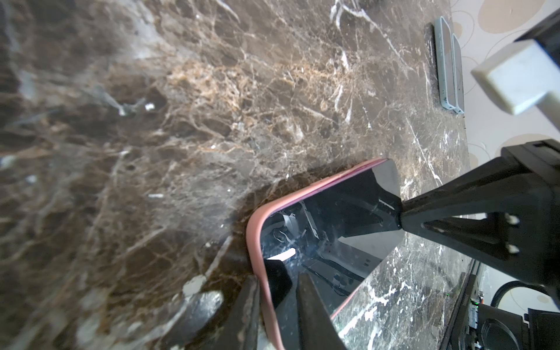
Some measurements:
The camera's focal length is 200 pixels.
Are my fingertips within 2.1 cm of the soft pink silicone phone case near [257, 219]?
No
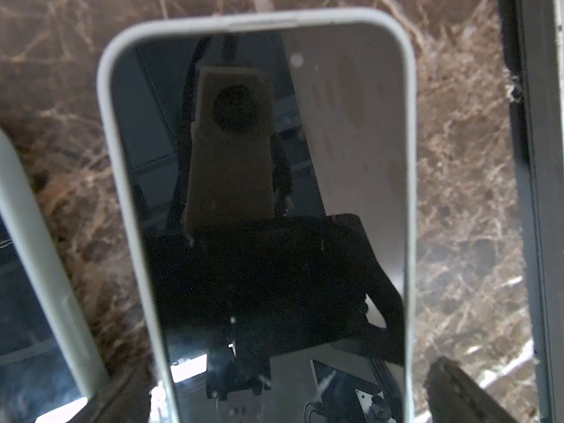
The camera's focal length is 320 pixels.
Are my fingertips within 4 cm of the phone near [259, 112]?
No
